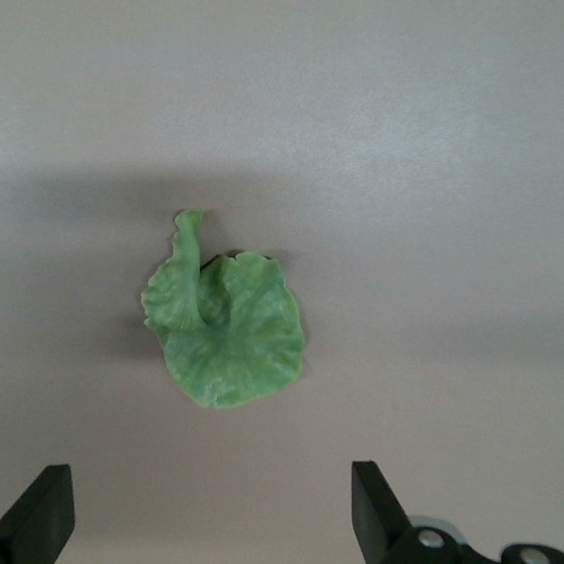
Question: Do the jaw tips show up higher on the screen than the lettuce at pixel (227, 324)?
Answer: no

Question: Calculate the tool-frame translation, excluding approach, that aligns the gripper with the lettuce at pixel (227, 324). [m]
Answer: right by 0.001 m, up by 0.024 m

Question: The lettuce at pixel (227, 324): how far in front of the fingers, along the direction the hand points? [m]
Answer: 0.152 m

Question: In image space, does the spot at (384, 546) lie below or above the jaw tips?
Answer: below

